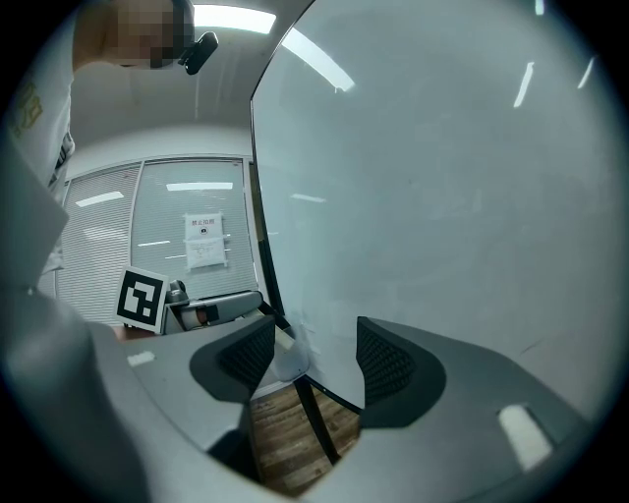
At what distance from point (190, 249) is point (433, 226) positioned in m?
1.404

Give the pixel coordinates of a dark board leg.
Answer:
(313, 421)

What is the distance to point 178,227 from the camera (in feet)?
3.155

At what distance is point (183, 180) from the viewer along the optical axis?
103.6 centimetres

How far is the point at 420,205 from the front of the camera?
9.3 centimetres

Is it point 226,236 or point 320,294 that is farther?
point 226,236

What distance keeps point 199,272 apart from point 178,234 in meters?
0.365

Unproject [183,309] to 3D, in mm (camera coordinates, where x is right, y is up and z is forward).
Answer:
(-153, -71, 132)

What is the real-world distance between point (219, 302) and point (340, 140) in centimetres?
23.4

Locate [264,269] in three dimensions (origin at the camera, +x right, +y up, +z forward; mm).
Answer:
(-113, -47, 323)

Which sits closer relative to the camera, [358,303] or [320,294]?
[358,303]

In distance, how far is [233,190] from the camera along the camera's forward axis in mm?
1278

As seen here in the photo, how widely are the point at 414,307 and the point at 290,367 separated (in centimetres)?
21.4

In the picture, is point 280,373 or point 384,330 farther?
point 280,373

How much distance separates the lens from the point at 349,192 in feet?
0.464

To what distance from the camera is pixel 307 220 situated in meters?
0.200

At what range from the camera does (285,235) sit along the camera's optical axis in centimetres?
25.2

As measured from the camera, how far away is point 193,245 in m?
1.000
